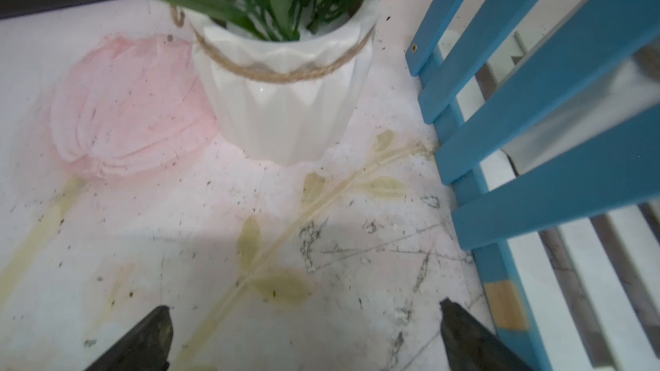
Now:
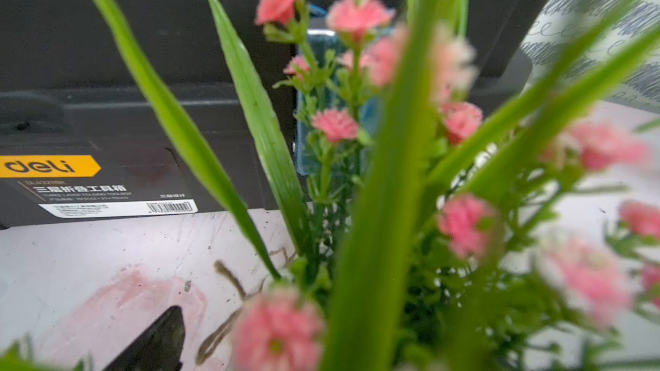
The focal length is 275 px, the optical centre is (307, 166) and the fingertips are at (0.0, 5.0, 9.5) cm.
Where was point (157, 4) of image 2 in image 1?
out of view
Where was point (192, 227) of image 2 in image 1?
[159, 3]
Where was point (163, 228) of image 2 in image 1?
[131, 7]
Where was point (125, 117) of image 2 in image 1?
out of view
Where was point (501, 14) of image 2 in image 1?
out of view
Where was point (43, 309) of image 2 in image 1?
[41, 71]
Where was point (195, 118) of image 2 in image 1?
out of view
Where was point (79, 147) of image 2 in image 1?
out of view
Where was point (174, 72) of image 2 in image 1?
out of view
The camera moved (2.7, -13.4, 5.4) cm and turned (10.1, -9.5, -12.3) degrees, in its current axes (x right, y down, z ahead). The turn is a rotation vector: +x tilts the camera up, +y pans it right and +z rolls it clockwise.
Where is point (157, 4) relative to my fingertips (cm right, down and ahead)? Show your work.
Match in image 1: out of view, so can't triangulate
Depth: about 7.9 cm
Right of the camera: about -4.3 cm
Down from the camera: about -4.4 cm
Offset = (right, down, depth) - fingertips = (-4.3, -4.4, 7.9) - (0.0, 5.0, 9.5) = (-4.3, -9.4, -1.6) cm
Would closing now pinch that exact spot? no
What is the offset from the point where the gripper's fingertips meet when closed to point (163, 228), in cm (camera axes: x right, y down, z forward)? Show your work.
Match in image 1: (131, 7)
Lens distortion: small, but non-square pixels can throw off triangulation
Depth: about 18.8 cm
Right of the camera: about -9.9 cm
Down from the camera: about 4.0 cm
Offset = (right, down, depth) - fingertips = (-9.9, 4.0, 18.8) - (0.0, 5.0, 9.5) = (-9.9, -1.0, 9.3) cm
Would closing now pinch that exact spot? no
